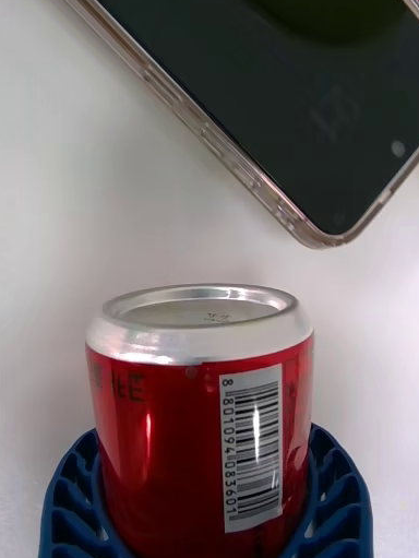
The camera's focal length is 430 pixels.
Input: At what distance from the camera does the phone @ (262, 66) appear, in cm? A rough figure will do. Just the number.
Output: 12
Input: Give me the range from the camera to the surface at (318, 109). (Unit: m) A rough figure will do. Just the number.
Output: 0.12
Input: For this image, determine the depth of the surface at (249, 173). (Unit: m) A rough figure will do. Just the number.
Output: 0.11
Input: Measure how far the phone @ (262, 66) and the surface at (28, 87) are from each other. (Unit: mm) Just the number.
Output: 76
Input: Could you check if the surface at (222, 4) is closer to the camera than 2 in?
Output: No
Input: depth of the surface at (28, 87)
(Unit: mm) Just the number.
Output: 137
